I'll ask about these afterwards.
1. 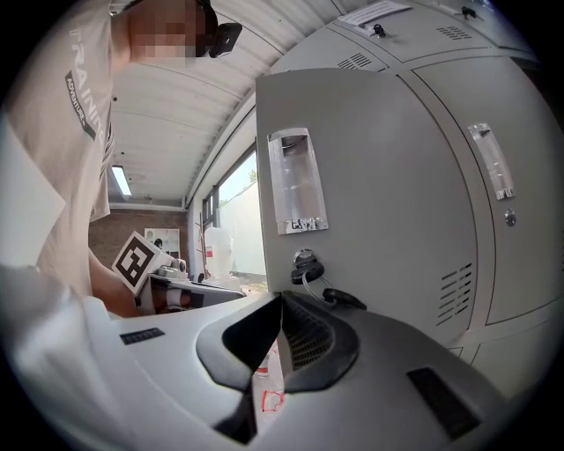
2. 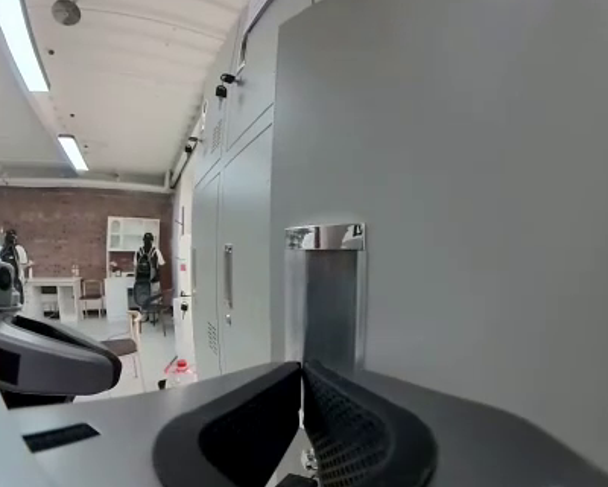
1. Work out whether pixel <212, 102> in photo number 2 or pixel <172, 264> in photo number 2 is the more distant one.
pixel <172, 264> in photo number 2
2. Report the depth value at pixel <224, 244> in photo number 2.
39 cm
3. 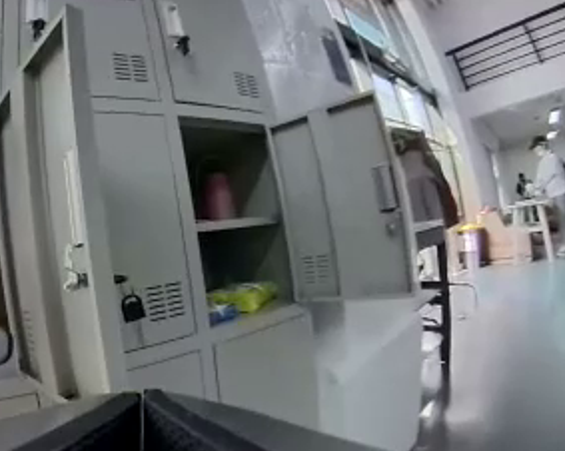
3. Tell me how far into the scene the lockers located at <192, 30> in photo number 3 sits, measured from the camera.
62 cm
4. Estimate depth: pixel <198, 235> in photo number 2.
56 cm
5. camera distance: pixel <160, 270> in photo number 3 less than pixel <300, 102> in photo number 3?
yes
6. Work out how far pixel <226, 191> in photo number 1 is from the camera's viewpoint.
251 cm
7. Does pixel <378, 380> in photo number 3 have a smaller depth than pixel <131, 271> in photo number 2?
yes
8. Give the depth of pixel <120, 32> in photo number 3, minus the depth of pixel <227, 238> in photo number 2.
11 cm
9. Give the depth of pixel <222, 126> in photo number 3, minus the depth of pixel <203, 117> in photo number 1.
-72 cm
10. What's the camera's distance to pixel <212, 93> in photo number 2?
57 cm
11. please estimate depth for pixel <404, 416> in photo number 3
98 cm
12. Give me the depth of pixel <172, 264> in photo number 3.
50 cm
